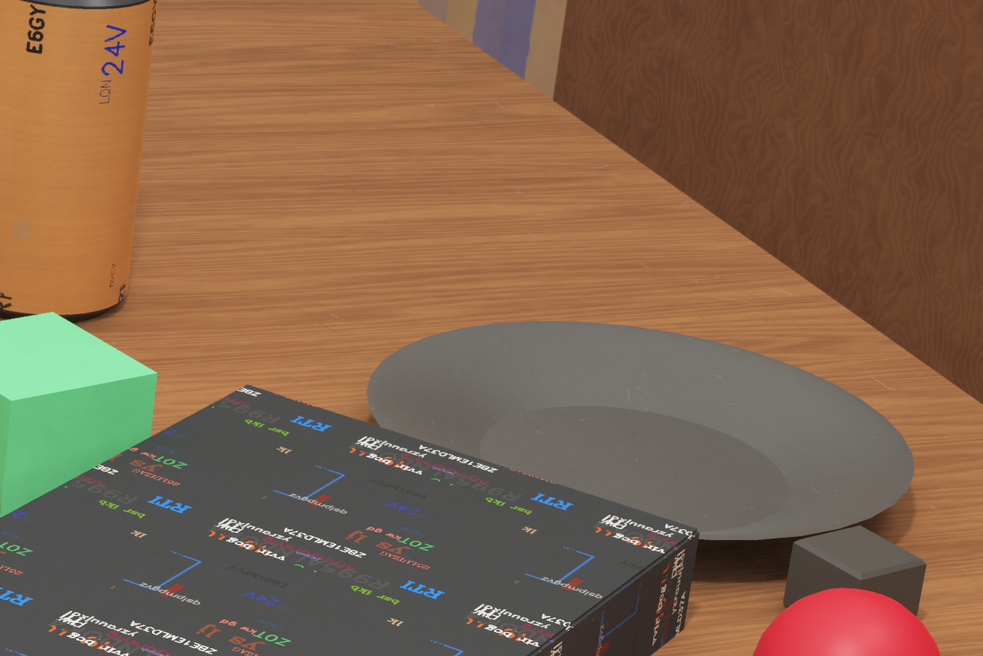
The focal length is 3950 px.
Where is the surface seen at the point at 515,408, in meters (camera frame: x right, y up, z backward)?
(0.008, -0.028, -1.359)

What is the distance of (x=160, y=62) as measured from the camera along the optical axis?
5.549ft

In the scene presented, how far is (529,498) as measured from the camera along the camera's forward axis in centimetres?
121.3

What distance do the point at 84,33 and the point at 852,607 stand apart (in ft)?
1.249

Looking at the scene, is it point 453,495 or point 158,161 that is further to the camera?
point 158,161

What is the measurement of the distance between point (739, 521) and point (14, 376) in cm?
25.1

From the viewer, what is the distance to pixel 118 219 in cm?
138.7

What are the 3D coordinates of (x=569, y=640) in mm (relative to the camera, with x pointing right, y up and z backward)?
(22, -89, -1132)

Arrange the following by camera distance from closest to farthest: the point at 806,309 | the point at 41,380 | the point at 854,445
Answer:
the point at 41,380 < the point at 854,445 < the point at 806,309

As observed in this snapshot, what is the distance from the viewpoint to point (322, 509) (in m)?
1.184

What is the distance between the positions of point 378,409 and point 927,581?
18.8 centimetres

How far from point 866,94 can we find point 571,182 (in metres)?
0.215

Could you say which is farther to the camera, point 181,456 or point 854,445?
point 854,445

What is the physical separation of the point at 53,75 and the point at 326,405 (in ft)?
0.480

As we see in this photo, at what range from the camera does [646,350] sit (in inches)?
55.02

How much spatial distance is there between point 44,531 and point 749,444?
30.7cm

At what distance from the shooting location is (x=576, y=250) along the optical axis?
1.535 metres

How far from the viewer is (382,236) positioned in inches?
59.87

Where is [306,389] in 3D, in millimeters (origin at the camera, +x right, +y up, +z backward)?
(-64, -21, -1364)

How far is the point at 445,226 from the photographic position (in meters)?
1.541

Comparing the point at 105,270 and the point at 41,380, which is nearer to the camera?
the point at 41,380

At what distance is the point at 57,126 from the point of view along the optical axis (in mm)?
1358

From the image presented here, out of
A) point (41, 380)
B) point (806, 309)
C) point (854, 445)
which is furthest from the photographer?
point (806, 309)
